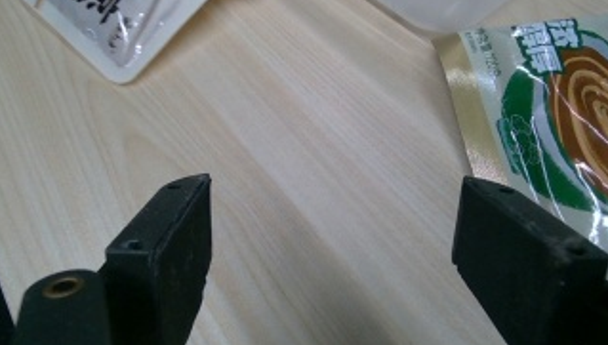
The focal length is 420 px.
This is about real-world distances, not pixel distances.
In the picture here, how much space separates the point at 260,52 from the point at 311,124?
49 mm

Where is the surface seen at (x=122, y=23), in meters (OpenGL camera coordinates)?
(-0.089, 0.073, -0.200)

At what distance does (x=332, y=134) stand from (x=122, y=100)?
0.329ft

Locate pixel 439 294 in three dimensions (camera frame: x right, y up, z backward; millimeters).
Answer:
(44, -40, -137)

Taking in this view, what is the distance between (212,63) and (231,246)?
0.092 m

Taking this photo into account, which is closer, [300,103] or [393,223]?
[393,223]

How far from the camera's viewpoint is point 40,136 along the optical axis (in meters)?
0.186

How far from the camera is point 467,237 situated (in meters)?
0.095

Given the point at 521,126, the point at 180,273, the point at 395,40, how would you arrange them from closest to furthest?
the point at 180,273 < the point at 521,126 < the point at 395,40

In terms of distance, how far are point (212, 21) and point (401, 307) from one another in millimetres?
162

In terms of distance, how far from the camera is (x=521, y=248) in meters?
0.076

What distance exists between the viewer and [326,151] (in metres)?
0.167

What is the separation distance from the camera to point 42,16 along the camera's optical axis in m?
0.223

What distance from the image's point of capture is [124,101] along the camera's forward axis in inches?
7.49

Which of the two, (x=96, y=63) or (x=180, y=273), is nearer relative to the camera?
(x=180, y=273)

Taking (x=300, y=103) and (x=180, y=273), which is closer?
(x=180, y=273)

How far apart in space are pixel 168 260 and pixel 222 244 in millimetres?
82

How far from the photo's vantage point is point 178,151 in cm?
17.4

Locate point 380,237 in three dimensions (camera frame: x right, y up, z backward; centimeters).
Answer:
(2.7, -2.3, -14.8)

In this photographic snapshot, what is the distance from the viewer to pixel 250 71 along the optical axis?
0.191m

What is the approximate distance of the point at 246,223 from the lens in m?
0.155

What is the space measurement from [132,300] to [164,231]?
12 mm

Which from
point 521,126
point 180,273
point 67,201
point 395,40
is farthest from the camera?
point 395,40
